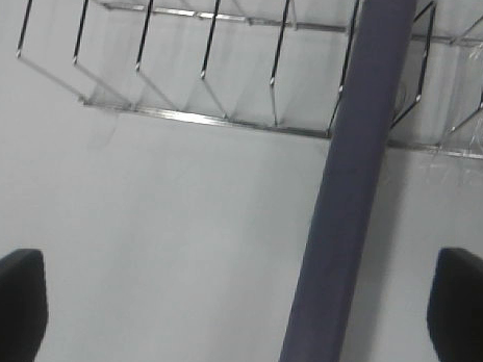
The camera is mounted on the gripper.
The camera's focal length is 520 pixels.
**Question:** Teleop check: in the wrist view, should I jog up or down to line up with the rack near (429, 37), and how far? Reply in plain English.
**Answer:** That's 0.014 meters up, gripper frame.

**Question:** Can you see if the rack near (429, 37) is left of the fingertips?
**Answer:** no

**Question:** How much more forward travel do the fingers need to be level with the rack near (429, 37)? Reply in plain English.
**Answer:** Looks like 0.271 meters.

